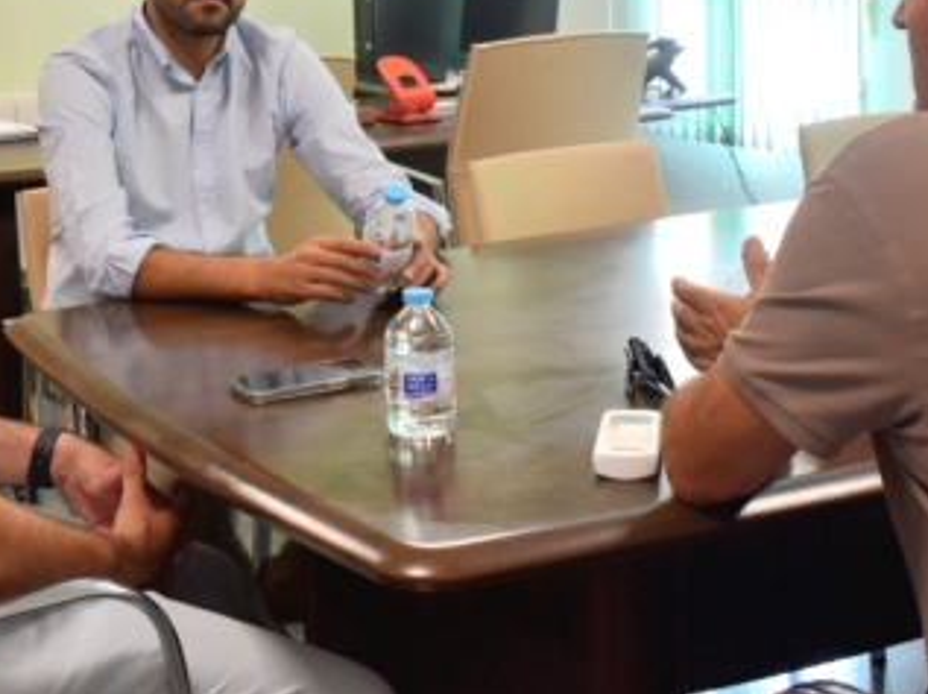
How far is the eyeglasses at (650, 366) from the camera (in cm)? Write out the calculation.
Endpoints: (633, 336), (633, 392)
Real size ~ 6.4 cm
Apparent size = 392 - 336 = 56 px
Focal length ~ 1630 px
Distance = focal length * real size / apparent size = 1630 * 6.4 / 56 = 186.3 cm
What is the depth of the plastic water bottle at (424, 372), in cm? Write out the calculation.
Endpoints: (415, 287), (421, 440)
Real size ~ 16.0 cm
Apparent size = sqrt((421 - 415)**2 + (440 - 287)**2) = 153 px
Distance = focal length * real size / apparent size = 1630 * 16.0 / 153 = 170.5 cm
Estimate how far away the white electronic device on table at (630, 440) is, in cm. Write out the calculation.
Endpoints: (626, 409), (626, 480)
Real size ~ 6.8 cm
Apparent size = 480 - 409 = 71 px
Distance = focal length * real size / apparent size = 1630 * 6.8 / 71 = 156.1 cm
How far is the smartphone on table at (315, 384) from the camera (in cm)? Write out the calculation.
Endpoints: (233, 392), (381, 369)
Real size ~ 17.5 cm
Apparent size = sqrt((381 - 233)**2 + (392 - 369)**2) = 150 px
Distance = focal length * real size / apparent size = 1630 * 17.5 / 150 = 190.2 cm
